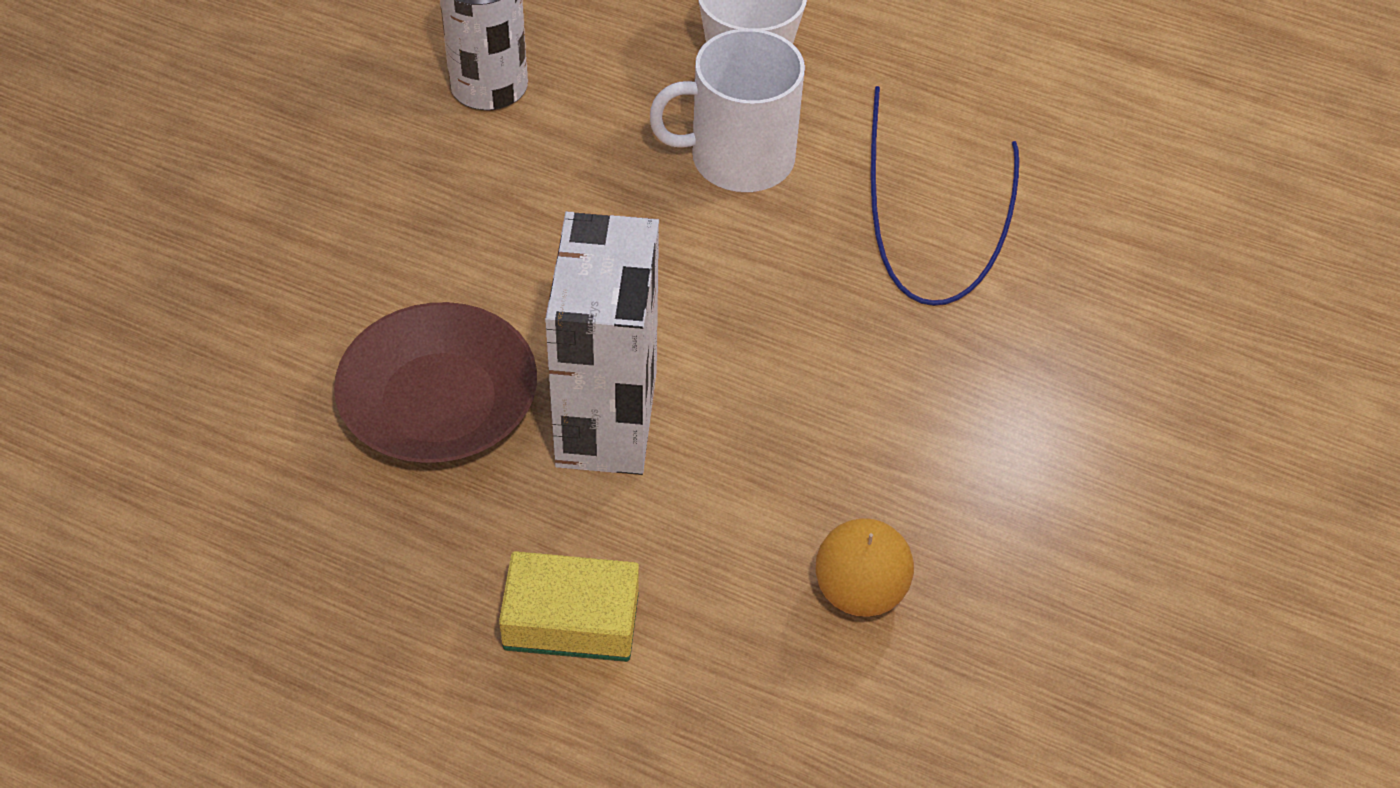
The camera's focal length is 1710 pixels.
* **the box at x=603, y=341 → the mug at x=737, y=127 length (m):** 0.3
* **the plate at x=435, y=382 → point x=624, y=650 length (m):** 0.3
* **the sponge at x=570, y=606 → point x=420, y=429 length (m):** 0.2
* **point x=567, y=340 → point x=1287, y=122 length (m):** 0.7
